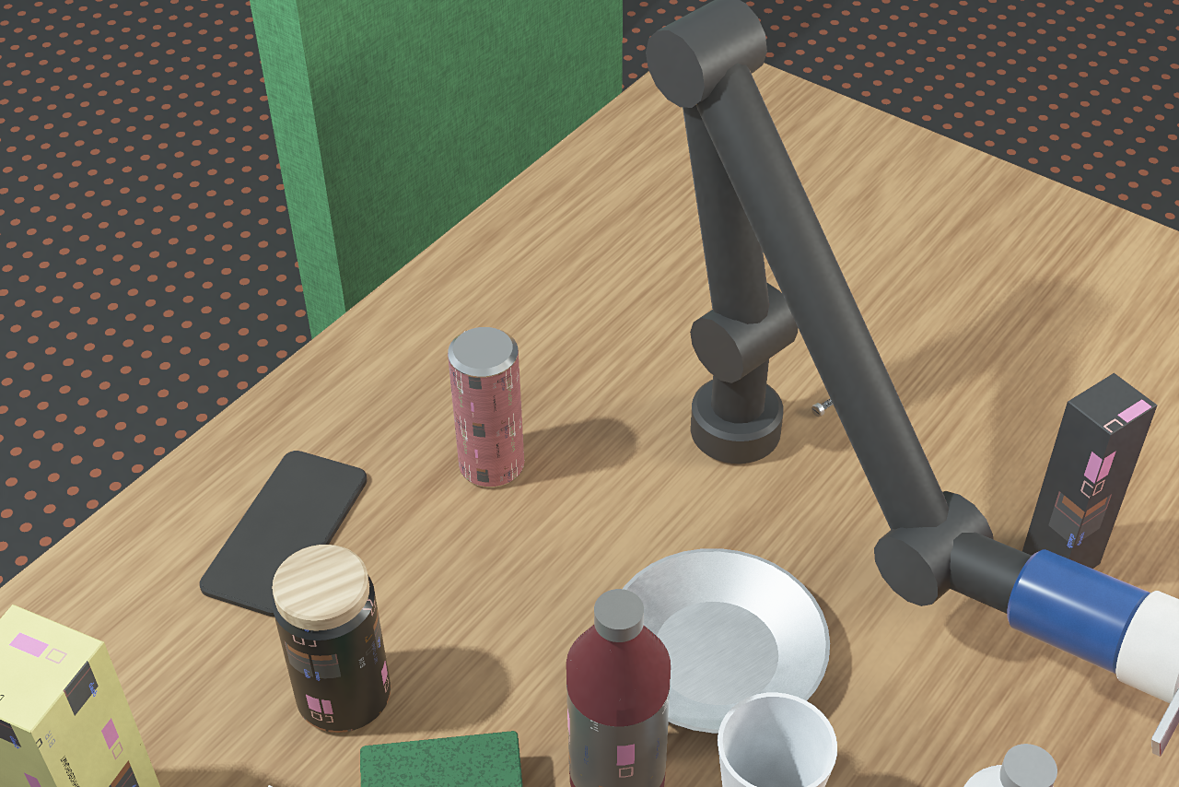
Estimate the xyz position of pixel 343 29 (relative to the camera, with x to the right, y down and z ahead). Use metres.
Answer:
(-0.327, -0.484, 2.113)

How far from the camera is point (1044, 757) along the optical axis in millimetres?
909

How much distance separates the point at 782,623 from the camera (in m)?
1.169

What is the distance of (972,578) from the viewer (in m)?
1.077

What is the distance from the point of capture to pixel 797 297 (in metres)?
1.090

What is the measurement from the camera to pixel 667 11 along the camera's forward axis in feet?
11.207

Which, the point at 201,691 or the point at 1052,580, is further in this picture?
the point at 201,691

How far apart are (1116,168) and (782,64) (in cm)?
70.1

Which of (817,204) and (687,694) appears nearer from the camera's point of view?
(687,694)

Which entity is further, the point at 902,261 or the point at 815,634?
the point at 902,261

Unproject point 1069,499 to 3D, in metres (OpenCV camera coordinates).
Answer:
(0.343, 0.076, 1.135)

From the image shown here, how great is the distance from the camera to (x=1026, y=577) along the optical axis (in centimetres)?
105.1

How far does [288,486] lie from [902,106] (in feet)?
7.186

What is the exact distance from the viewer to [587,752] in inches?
40.19

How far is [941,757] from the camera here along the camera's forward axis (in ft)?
3.608

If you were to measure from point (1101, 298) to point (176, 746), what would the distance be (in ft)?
2.871

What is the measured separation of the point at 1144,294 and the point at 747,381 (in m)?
0.427

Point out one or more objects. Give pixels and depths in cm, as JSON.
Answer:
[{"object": "jar", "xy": [332, 638], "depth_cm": 103.2}, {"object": "bottle", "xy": [618, 698], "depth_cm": 97.0}]
